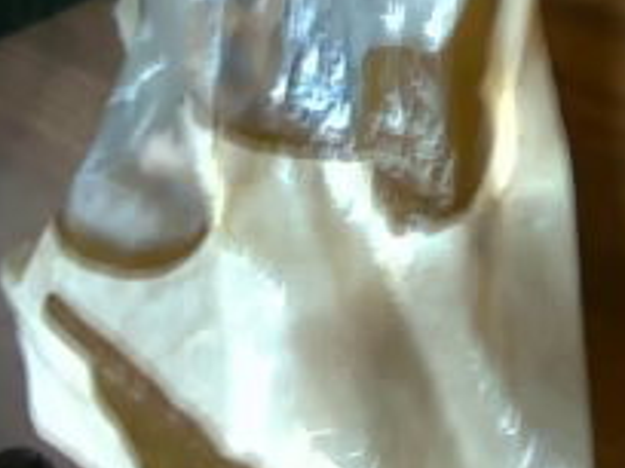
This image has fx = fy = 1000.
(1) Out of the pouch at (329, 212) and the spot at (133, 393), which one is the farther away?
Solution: The spot at (133, 393), I'd say.
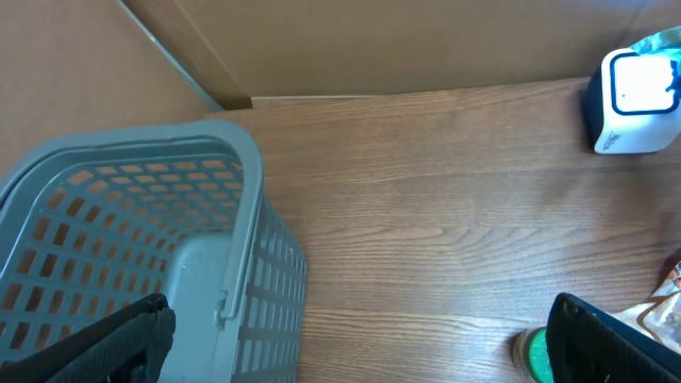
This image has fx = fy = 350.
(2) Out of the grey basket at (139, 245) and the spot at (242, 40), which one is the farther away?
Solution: The spot at (242, 40), I'd say.
